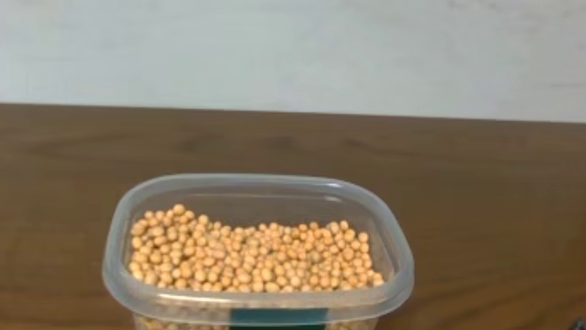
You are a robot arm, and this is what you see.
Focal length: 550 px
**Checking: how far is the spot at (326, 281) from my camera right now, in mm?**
284 mm.

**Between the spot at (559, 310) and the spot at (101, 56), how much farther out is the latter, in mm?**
200 mm.

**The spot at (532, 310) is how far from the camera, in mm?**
369 mm.

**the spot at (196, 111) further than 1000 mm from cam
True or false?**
False.

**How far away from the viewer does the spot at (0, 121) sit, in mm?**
545 mm.

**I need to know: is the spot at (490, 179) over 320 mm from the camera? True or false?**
True.

